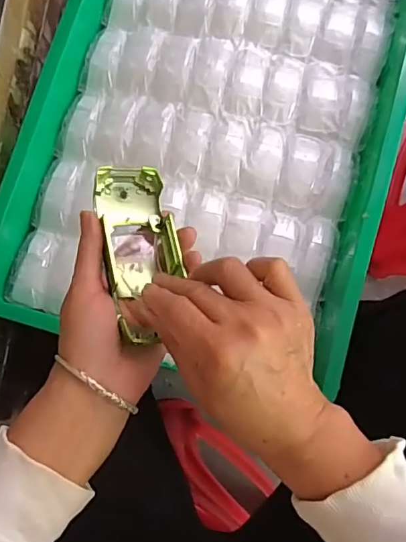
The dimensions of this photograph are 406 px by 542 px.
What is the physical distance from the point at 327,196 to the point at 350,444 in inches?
11.95

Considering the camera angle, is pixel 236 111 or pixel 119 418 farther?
pixel 236 111

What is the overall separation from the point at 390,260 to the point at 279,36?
0.572m

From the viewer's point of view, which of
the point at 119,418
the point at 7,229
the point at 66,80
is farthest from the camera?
the point at 66,80

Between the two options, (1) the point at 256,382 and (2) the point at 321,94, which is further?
(2) the point at 321,94

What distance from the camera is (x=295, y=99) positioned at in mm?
552

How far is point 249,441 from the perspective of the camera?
0.961ft

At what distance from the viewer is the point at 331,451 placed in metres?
0.290

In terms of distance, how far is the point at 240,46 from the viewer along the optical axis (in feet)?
1.858

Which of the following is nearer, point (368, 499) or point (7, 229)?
point (368, 499)

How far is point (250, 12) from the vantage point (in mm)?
569

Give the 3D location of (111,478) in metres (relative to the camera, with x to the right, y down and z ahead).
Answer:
(-0.086, 0.195, 0.452)

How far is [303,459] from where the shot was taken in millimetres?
288

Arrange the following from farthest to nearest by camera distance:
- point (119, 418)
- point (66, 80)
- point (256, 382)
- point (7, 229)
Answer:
point (66, 80) → point (7, 229) → point (119, 418) → point (256, 382)

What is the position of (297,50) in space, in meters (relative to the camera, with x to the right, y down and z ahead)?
(0.104, -0.243, 0.568)

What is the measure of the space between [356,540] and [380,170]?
13.59 inches

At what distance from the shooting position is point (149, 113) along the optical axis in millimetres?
544

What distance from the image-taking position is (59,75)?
526 mm

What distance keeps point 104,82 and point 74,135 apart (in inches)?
2.83

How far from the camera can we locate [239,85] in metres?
0.550

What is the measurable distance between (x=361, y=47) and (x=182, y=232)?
0.360 meters

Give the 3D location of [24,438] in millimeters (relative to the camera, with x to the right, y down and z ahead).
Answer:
(-110, 103, 295)

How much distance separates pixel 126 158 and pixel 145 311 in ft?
0.860
